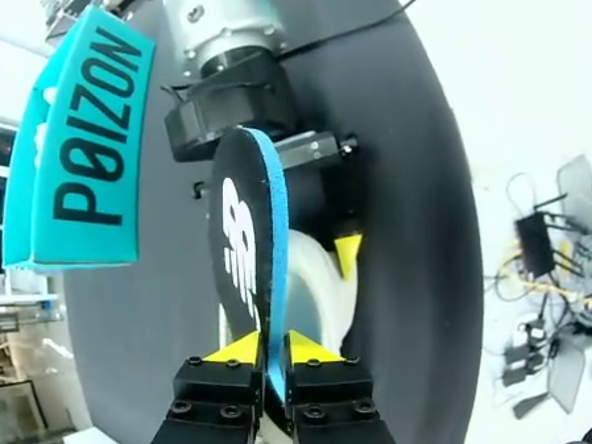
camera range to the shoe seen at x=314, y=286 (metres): 0.170
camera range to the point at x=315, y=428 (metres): 0.060
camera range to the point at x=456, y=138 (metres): 0.212
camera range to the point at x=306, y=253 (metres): 0.180
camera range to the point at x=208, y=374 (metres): 0.075
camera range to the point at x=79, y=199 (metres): 0.260
